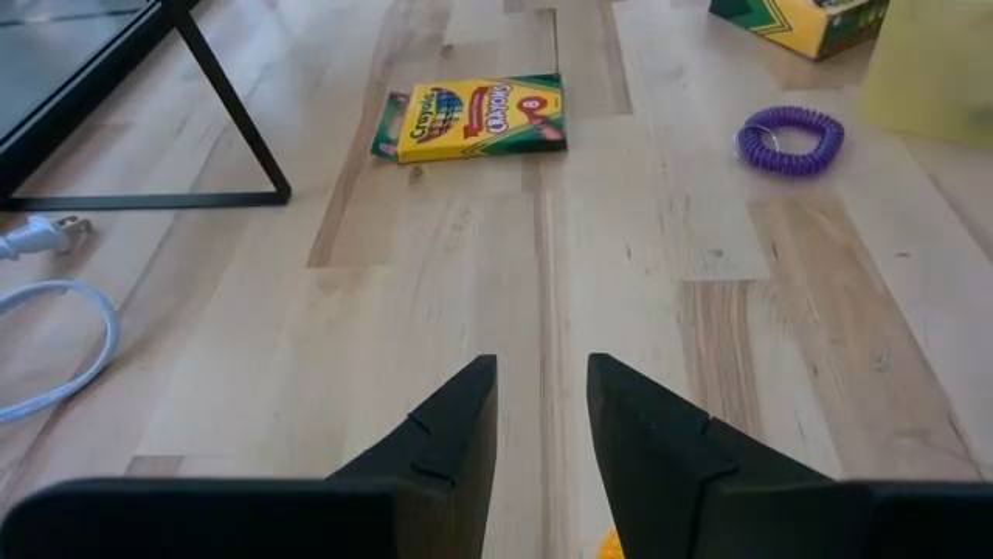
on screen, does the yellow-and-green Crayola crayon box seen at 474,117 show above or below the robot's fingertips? above
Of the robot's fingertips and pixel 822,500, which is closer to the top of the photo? the robot's fingertips
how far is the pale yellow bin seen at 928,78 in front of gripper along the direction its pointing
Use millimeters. around 159 millimeters
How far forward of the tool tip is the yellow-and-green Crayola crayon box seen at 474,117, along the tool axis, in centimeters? around 22.0 centimeters
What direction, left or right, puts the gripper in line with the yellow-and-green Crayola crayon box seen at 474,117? left
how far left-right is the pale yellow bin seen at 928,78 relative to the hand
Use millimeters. 192 millimeters to the right
